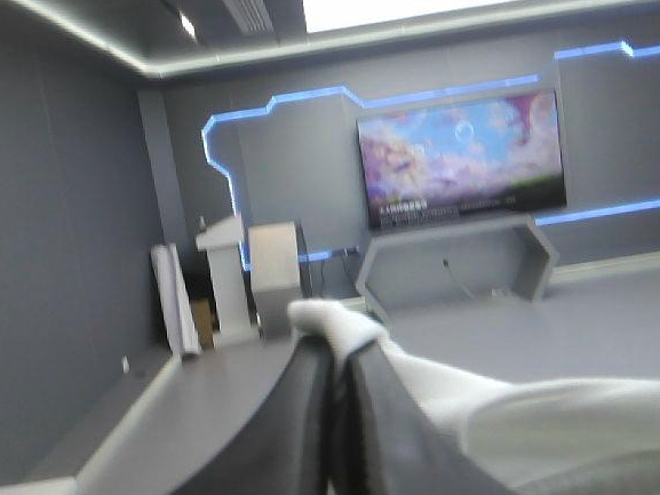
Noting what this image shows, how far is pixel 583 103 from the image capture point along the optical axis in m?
2.546

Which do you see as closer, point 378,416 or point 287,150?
point 378,416

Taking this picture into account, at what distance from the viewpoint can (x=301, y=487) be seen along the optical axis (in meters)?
0.068

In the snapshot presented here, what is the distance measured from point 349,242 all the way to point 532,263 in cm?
85.9

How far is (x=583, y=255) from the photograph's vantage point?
2690mm

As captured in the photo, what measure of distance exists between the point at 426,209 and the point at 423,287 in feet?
1.226

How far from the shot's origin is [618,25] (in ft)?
8.130

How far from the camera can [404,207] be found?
264.2cm

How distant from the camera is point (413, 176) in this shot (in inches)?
102.74

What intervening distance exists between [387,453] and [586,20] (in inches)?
112.11

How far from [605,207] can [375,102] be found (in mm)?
1178

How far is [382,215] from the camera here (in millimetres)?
2653

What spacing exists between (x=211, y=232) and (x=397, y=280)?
0.957 meters

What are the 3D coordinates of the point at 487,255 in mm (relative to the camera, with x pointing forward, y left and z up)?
(2667, -744, -37)

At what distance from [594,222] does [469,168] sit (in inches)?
25.54

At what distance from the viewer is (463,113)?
254.4 centimetres

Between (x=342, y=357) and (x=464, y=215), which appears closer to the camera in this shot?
(x=342, y=357)

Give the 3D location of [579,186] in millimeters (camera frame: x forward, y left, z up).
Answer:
(2622, -1158, 283)

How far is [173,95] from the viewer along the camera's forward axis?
8.731ft

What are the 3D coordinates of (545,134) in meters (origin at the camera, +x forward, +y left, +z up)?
(2.554, -0.976, 0.516)
